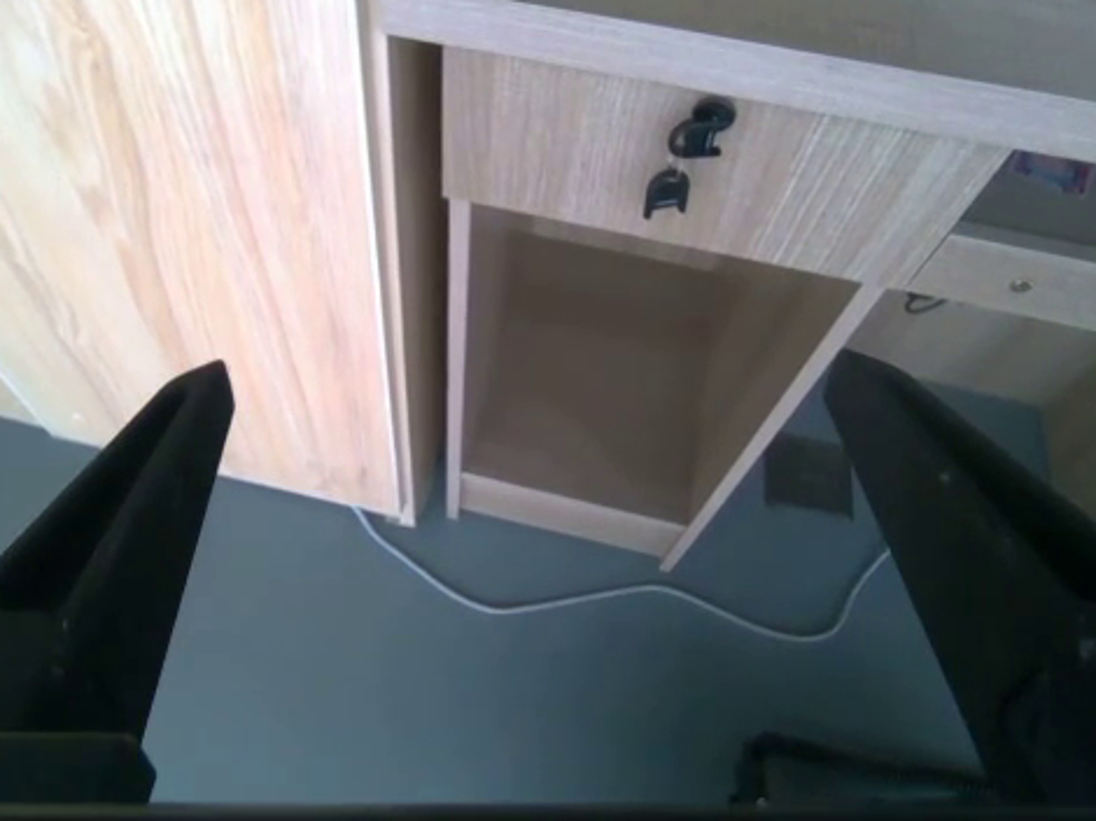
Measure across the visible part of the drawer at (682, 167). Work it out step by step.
Physical size ≈ 30.3 cm
Endpoints: (445, 123), (956, 219)
Size in pixels = sqrt((956 - 445)^2 + (219 - 123)^2) = 520 px
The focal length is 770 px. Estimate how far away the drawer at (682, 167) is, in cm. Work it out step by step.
Depth = focal length * physical size / size in pixels = 770 * 30.3 / 520 = 44.9 cm
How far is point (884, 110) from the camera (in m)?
0.38
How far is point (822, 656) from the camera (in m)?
0.95
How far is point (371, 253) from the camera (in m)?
0.52
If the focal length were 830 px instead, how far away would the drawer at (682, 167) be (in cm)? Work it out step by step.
Depth = focal length * physical size / size in pixels = 830 * 30.3 / 520 = 48.4 cm
